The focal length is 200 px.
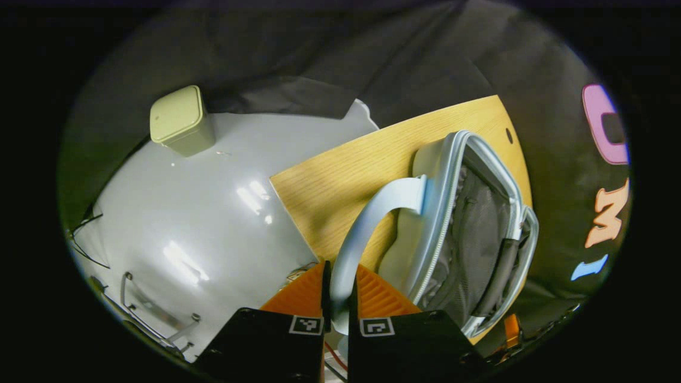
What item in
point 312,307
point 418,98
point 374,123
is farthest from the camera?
point 374,123

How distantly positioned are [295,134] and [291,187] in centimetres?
85.9

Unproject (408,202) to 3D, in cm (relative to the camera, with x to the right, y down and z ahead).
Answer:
(5.1, 1.0, 13.7)

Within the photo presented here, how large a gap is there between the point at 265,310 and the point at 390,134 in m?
0.211

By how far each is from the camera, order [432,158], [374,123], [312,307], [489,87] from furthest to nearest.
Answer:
1. [374,123]
2. [489,87]
3. [432,158]
4. [312,307]

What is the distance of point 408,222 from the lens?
0.522ft

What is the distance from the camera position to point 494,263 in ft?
0.685

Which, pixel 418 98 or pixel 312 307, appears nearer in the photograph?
pixel 312 307

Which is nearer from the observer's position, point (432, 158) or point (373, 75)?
point (432, 158)

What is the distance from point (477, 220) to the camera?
0.201 metres

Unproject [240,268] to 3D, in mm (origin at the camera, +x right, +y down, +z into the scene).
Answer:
(-478, 418, 766)

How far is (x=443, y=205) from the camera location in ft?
0.424

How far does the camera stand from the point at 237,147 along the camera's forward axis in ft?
2.660

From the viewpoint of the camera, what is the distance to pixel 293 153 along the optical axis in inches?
35.95

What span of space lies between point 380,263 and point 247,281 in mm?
879

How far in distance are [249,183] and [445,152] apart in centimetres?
85.4

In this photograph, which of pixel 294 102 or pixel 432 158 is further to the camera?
pixel 294 102

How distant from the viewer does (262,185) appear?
0.848 metres

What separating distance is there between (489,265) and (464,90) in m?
0.743

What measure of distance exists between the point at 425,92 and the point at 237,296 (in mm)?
1439

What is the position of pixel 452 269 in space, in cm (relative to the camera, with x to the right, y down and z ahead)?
(11.6, 9.3, 16.0)

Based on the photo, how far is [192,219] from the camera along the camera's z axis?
0.700 meters

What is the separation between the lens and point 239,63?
42.4 cm
